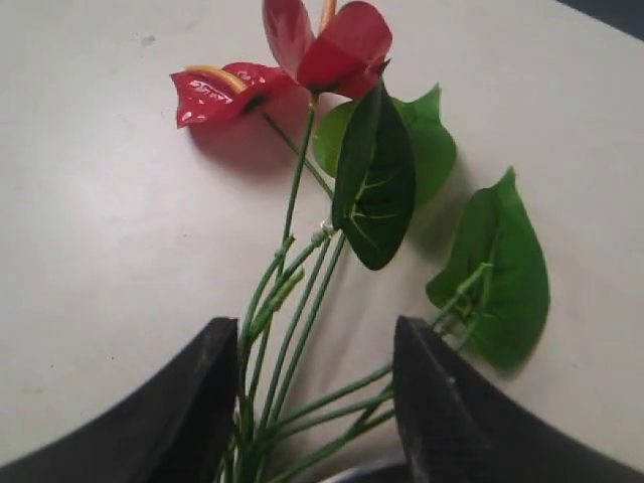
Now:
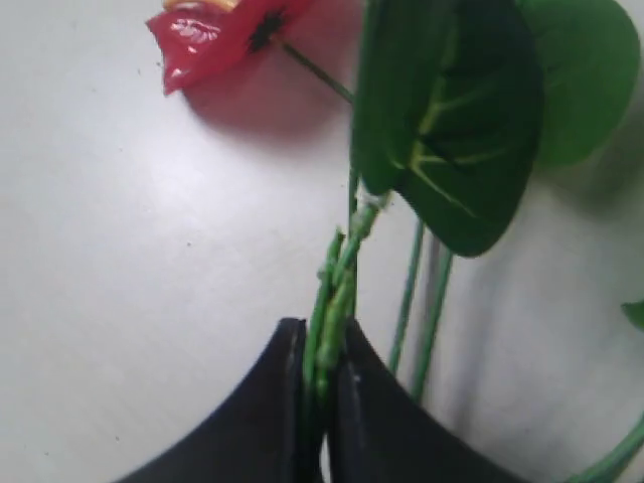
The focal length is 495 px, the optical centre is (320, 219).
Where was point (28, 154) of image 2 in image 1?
[58, 153]
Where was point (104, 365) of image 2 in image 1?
[108, 309]
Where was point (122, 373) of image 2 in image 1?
[122, 315]
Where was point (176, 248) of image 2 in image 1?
[173, 235]
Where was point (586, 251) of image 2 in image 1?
[427, 267]
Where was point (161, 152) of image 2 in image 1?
[168, 169]
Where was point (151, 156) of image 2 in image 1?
[160, 171]
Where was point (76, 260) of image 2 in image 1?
[93, 234]
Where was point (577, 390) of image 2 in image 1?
hidden
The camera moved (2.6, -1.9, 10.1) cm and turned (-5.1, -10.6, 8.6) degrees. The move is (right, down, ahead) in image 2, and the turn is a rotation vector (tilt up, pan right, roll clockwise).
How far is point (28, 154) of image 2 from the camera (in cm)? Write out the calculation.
Same point in image 1: (58, 153)
Lens distortion: small
With the camera's turn undone = (58, 153) rotated by (5.1, 10.6, -8.6) degrees = (154, 145)
Disparity in x = 154 − 28 = 126 px
Pixels from centre = 154 − 320 = -166 px
Depth = (focal length × move right − pixels from centre × move ahead) / disparity = (495 × 2.6 − (-166) × 10.1) / 126 = (1287 − (-1676.6)) / 126 = 2963.6 / 126 = 23.5 cm
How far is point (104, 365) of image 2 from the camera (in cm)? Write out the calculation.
Same point in image 1: (108, 309)
Lens distortion: small
With the camera's turn undone = (108, 309) rotated by (5.1, 10.6, -8.6) degrees = (223, 282)
Disparity in x = 223 − 104 = 119 px
Pixels from centre = 223 − 320 = -97 px
Depth = (focal length × move right − pixels from centre × move ahead) / disparity = (495 × 2.6 − (-97) × 10.1) / 119 = (1287 − (-979.7)) / 119 = 2266.7 / 119 = 19.0 cm
